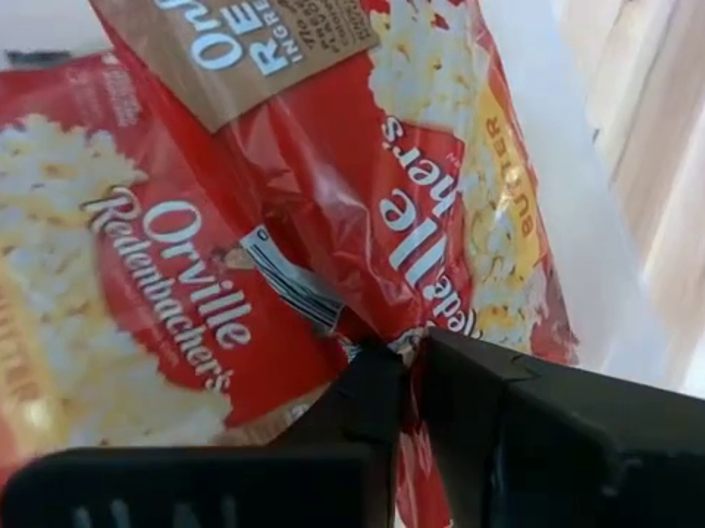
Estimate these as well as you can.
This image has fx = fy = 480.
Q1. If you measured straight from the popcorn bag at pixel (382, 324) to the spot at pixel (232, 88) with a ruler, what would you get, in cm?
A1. Measured in 3D, the distance from the popcorn bag at pixel (382, 324) to the spot at pixel (232, 88) is 5.4 cm.

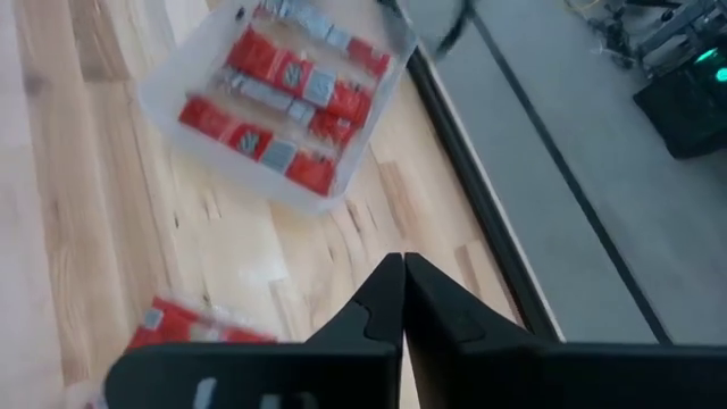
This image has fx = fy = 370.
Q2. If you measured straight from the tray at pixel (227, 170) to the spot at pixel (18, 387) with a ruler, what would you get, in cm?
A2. Measured in 3D, the distance from the tray at pixel (227, 170) to the spot at pixel (18, 387) is 21.8 cm.

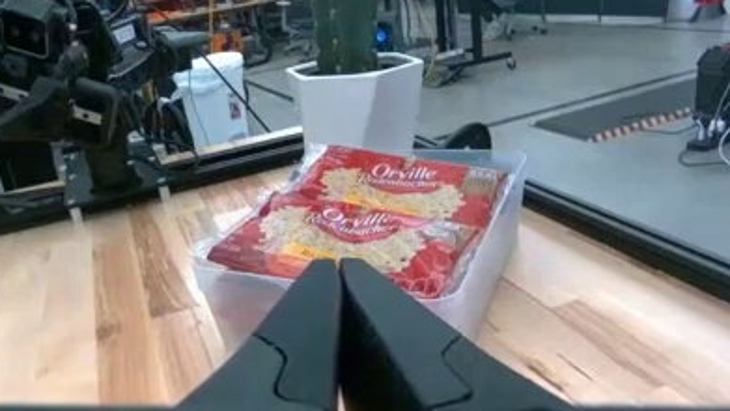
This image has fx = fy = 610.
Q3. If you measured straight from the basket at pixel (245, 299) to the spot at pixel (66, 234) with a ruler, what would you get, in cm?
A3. Measured in 3D, the distance from the basket at pixel (245, 299) to the spot at pixel (66, 234) is 37.1 cm.

